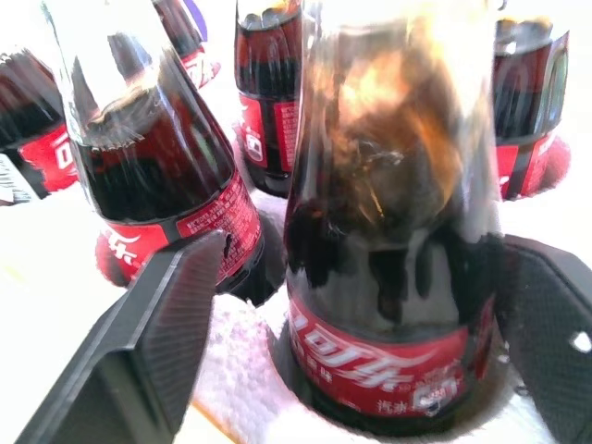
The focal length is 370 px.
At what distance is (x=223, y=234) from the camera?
0.101 meters

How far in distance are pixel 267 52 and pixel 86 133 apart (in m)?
0.080

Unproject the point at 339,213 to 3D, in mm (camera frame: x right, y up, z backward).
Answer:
(10, 2, -71)

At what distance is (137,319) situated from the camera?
61 mm

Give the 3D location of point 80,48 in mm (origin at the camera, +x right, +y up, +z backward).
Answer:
(-56, 46, -96)

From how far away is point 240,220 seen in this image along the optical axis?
0.442 ft

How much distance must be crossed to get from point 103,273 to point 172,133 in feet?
0.189

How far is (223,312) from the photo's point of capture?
0.103m

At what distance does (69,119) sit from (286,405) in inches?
3.98

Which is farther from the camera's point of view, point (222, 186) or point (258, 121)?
point (258, 121)

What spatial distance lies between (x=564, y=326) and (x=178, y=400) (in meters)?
0.072

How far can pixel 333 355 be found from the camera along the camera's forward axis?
0.261ft

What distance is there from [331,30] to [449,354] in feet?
0.236

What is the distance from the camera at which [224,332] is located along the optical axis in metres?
0.100

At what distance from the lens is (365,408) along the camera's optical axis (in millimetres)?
81

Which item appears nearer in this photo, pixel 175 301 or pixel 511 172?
pixel 175 301

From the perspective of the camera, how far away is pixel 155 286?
0.068 metres

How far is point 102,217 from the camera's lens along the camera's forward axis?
11.8 centimetres

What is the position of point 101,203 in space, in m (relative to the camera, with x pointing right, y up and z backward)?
(-0.060, 0.006, -0.115)

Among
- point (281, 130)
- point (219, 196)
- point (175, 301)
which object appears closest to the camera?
point (175, 301)

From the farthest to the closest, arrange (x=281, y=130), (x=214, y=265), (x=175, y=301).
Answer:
(x=281, y=130)
(x=214, y=265)
(x=175, y=301)

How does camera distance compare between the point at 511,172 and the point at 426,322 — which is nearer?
the point at 426,322

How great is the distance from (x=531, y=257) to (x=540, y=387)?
0.084ft
